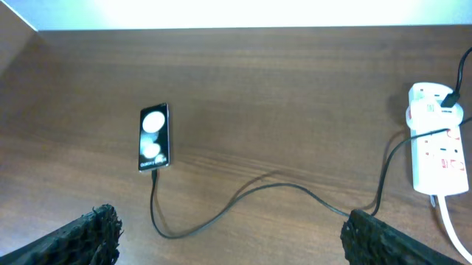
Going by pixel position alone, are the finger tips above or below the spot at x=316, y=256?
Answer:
Above
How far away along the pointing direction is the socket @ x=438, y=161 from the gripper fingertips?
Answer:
9.9 in
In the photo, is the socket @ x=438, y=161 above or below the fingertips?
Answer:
Above
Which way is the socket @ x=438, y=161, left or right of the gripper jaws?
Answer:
Right
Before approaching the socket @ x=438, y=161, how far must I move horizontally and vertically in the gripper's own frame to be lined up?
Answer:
12.7 in right, 5.0 in down
